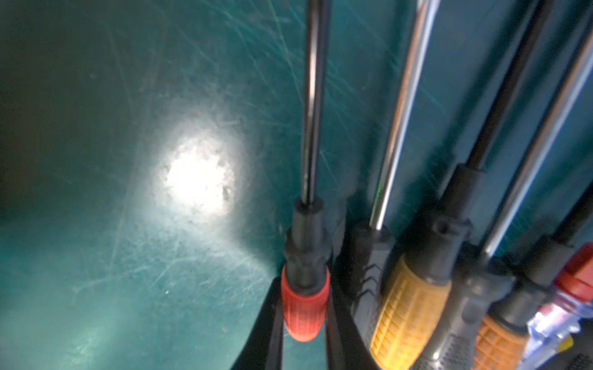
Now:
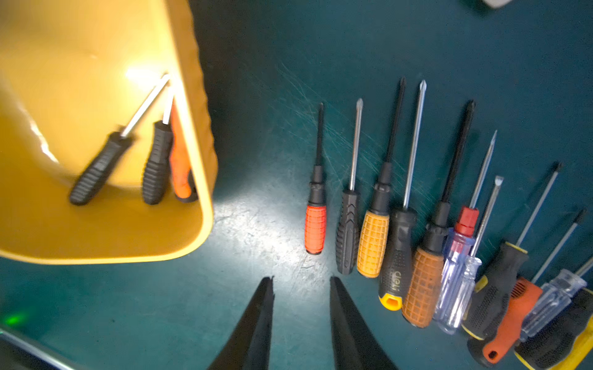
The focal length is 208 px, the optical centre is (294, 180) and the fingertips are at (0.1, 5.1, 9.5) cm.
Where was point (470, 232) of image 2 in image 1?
[589, 294]
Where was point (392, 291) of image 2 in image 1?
out of view
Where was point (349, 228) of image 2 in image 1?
[365, 305]
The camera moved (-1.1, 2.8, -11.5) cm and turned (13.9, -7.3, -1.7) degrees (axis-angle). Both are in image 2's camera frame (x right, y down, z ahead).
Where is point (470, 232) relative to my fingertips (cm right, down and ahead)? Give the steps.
Same point in image 1: (589, 294)
Lens distortion: small
Corrected for the turn = (589, 294) rotated by (-13.9, 7.3, 1.7) degrees = (776, 434)
Disparity in x = 776 - 470 = 306 px
Pixels from centre = 776 - 294 = 482 px
Depth = (focal length * move right - pixels from centre * move ahead) / disparity = (208 * (-1.1) - 482 * (-11.5)) / 306 = (-228.8 - (-5543)) / 306 = 5314.2 / 306 = 17.4 cm
Right of the camera ~ 14.7 cm
Down from the camera ~ 4.1 cm
Offset = (right, down, depth) - fingertips = (14.7, 4.1, 17.4) - (0.1, 5.1, 9.5) = (14.6, -1.0, 7.9) cm
Is that point where the fingertips would close? no
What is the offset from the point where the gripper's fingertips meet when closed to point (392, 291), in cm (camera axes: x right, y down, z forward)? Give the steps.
Same point in image 1: out of view, so can't triangulate
Depth by eye ~ 17.9 cm
Right of the camera ~ 8.4 cm
Down from the camera ~ 9.0 cm
Offset = (right, down, depth) - fingertips = (8.4, 9.0, 17.9) - (0.1, 5.1, 9.5) = (8.3, 3.9, 8.4) cm
Is that point where the fingertips would close? no
